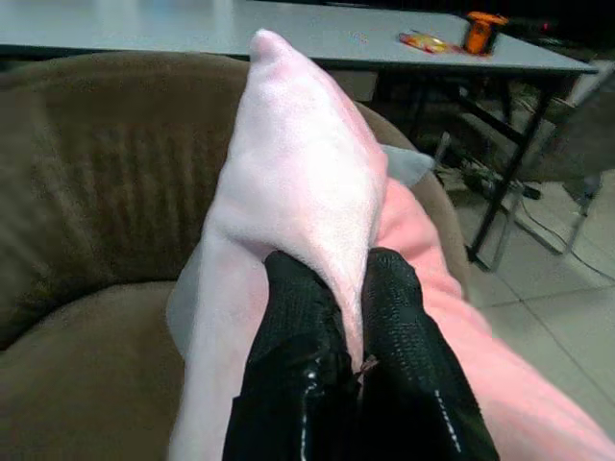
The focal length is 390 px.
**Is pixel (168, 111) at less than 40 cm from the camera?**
No

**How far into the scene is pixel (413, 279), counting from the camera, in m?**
0.074 m or so.

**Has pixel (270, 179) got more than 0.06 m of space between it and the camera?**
Yes

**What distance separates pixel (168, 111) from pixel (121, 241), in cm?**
That's roughly 22.9 cm.

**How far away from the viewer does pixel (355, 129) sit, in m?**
Maybe 0.124 m.

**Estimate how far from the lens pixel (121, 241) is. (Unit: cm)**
That's 65.1 cm.

